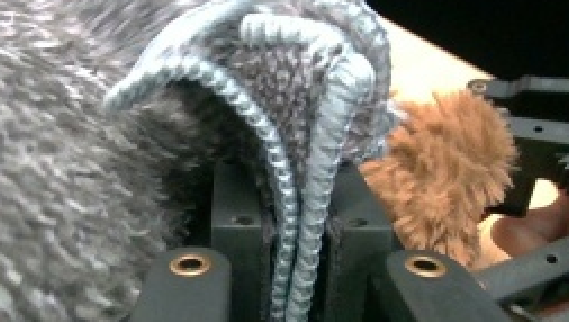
Find the distance between the surface at (x=232, y=64) and the camera. In inches, please. Answer in JSON.
Answer: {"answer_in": 3.8}
Find the distance between the surface at (x=259, y=118) and the camera. In inches, please. Answer in JSON.
Answer: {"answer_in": 3.5}
Find the distance between the surface at (x=459, y=70) and the camera. In inches, please. Answer in JSON.
Answer: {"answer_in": 16.2}
Find the distance between the surface at (x=282, y=260) and the camera. In inches, please. Answer in JSON.
Answer: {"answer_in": 3.5}
Find the distance between the surface at (x=421, y=163) and the camera. In inches, please. Answer in JSON.
Answer: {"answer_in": 6.7}
Find the distance between the surface at (x=327, y=170) and the camera. In inches, please. Answer in JSON.
Answer: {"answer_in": 3.4}
